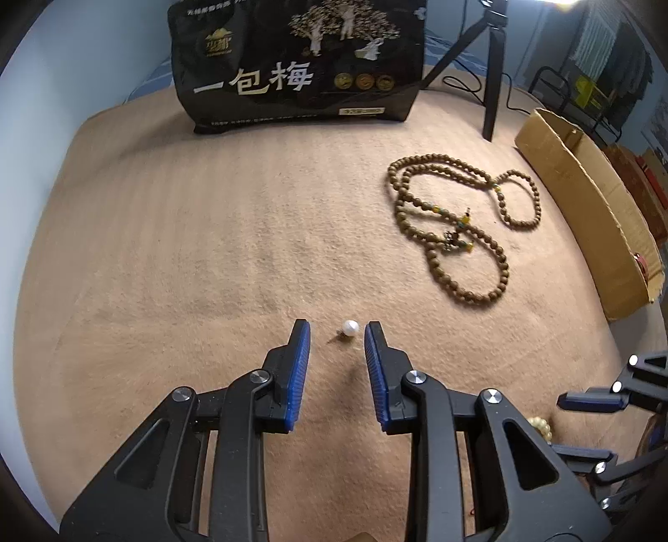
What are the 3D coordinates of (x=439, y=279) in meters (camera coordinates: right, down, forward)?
(0.067, 0.011, 0.156)

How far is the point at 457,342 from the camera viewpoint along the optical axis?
0.137 meters

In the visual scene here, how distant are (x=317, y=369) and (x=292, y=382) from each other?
0.055 meters

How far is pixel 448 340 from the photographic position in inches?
5.44

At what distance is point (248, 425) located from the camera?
56mm

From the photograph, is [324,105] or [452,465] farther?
[324,105]

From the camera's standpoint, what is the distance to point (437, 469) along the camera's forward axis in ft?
0.135

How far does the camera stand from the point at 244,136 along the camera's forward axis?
8.39 inches

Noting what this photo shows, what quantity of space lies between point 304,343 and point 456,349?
93 mm

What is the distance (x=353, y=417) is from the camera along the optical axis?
0.117m

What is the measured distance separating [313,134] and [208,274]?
6.13 inches

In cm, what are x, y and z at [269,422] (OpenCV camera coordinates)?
(-1.9, 4.7, 6.3)

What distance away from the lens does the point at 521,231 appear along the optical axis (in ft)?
0.599

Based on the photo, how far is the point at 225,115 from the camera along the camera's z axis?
0.205 m

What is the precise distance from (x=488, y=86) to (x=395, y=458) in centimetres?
37.9

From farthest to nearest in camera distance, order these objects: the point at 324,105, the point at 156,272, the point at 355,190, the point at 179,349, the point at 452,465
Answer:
the point at 324,105 → the point at 355,190 → the point at 156,272 → the point at 179,349 → the point at 452,465

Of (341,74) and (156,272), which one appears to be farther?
(341,74)

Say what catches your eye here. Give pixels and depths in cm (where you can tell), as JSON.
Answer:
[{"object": "small white pearl stud", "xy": [350, 327], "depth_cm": 13.5}, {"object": "long brown bead necklace", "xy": [451, 233]}, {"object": "tripod", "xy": [490, 74], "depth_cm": 20.8}, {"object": "black printed bag", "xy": [301, 63], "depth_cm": 17.8}, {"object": "tan blanket", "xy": [188, 250], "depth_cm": 15.4}]
